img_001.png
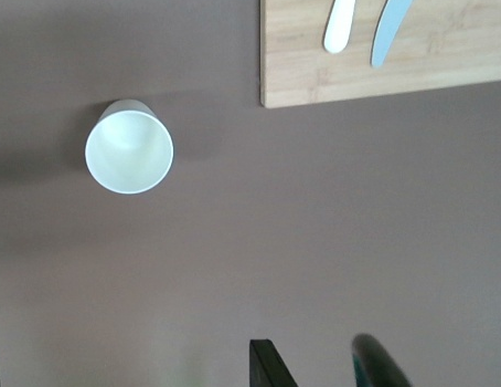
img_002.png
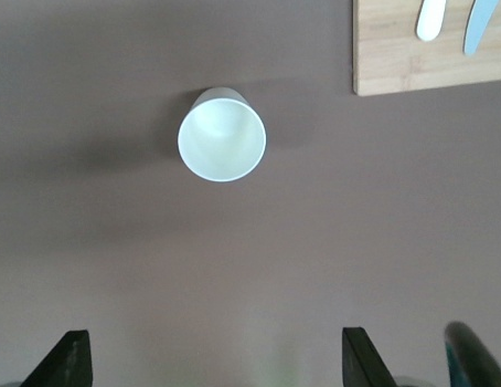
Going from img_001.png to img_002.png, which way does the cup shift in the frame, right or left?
right
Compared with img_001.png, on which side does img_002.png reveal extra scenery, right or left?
left
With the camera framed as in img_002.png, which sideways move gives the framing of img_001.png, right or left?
right
